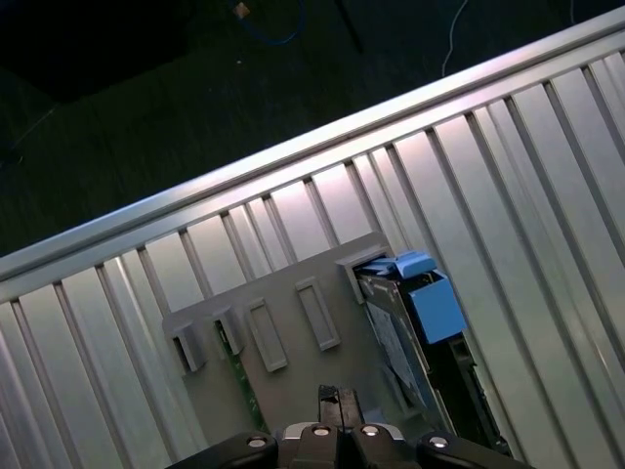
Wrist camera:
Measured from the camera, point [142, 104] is 121 cm away.
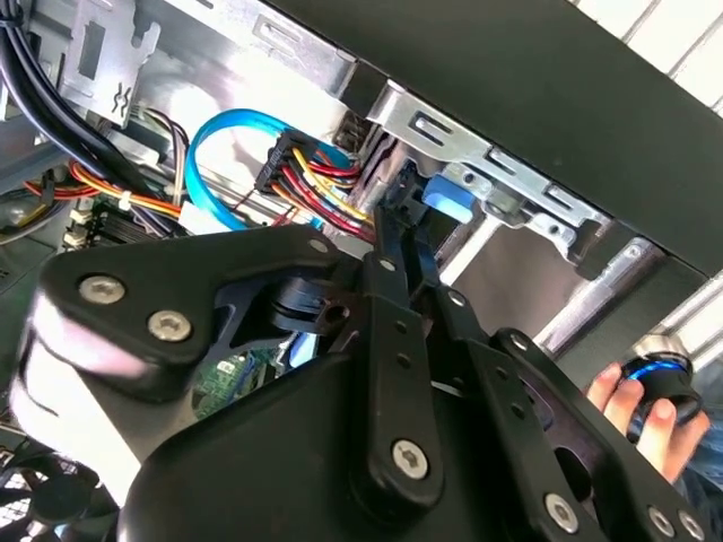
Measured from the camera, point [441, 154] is 13 cm away.
